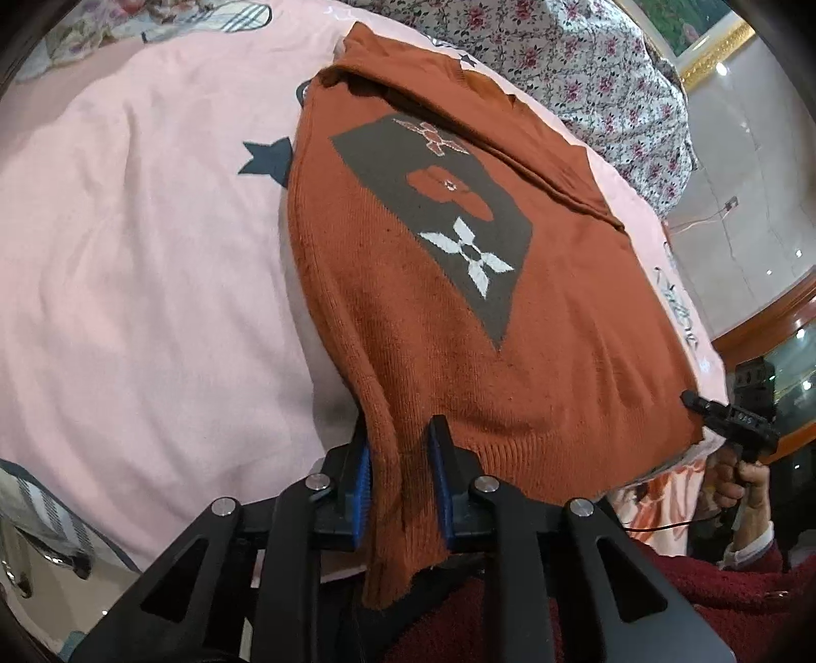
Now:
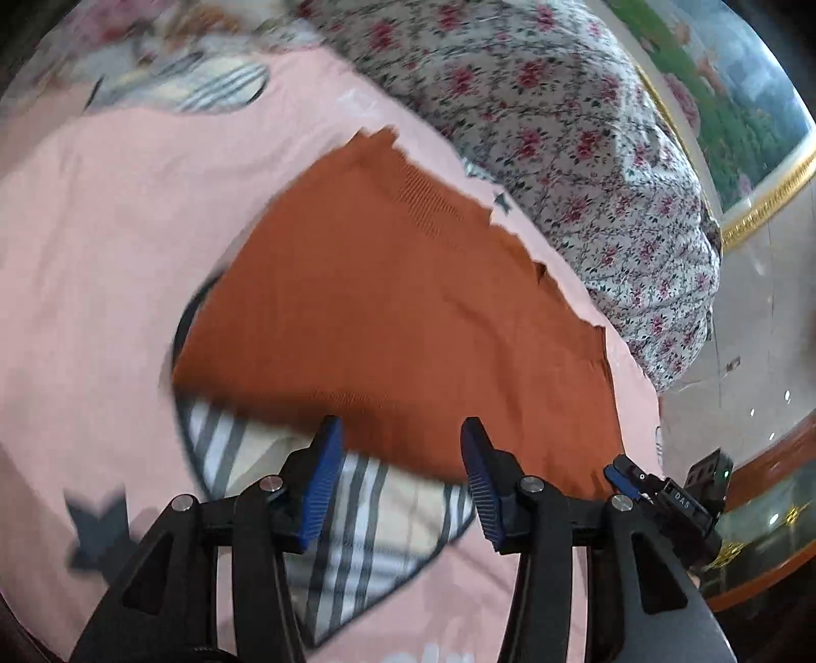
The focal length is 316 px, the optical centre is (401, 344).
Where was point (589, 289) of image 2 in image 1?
[564, 121]
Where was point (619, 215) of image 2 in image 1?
[569, 57]
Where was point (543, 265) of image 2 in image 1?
[514, 95]
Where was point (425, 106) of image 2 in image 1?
[386, 8]
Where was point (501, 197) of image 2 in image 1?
[466, 57]
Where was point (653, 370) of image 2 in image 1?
[648, 194]
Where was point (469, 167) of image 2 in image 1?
[434, 41]
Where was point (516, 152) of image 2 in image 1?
[468, 24]
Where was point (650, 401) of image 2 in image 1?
[651, 218]
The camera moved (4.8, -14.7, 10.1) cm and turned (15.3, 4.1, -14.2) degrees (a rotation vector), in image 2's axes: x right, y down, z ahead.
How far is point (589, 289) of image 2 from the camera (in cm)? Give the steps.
Match in image 1: (564, 121)
Lens distortion: too large to triangulate
Depth by eye: about 56.9 cm
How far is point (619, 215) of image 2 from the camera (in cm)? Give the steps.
Match in image 1: (569, 57)
Lens distortion: too large to triangulate
Depth by eye: about 44.4 cm
